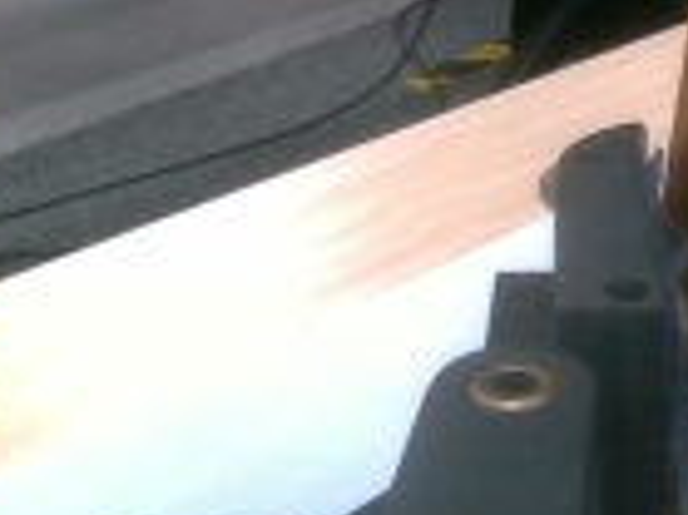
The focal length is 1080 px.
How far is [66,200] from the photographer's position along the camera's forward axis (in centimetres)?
153.7

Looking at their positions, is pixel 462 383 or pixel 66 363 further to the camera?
pixel 66 363

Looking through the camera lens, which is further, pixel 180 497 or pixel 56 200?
pixel 56 200

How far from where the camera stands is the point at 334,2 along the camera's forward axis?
1900 mm

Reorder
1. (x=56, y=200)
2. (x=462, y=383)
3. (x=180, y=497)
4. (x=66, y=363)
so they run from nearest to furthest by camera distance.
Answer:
1. (x=462, y=383)
2. (x=180, y=497)
3. (x=66, y=363)
4. (x=56, y=200)

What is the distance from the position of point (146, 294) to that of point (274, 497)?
121mm

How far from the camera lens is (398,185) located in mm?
457

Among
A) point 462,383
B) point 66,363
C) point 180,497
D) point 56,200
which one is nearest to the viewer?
point 462,383

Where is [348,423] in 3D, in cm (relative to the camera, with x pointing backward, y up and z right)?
(-33.4, -4.9, 0.3)

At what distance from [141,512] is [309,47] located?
5.186 feet

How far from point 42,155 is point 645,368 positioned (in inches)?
62.65

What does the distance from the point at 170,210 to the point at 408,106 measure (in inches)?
16.42

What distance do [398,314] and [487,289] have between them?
0.033 metres

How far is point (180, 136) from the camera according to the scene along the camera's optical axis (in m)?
1.650

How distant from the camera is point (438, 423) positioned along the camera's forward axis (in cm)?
6.9

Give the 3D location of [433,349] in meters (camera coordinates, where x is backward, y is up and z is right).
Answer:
(-0.354, -0.029, 0.030)

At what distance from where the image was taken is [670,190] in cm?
9.1

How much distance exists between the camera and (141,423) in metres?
0.339

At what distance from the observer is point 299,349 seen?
1.174ft

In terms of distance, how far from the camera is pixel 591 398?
69mm

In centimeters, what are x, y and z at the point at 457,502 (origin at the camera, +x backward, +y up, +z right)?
(-6.2, -1.4, 0.7)

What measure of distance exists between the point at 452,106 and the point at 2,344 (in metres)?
1.365

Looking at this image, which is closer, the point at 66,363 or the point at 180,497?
the point at 180,497
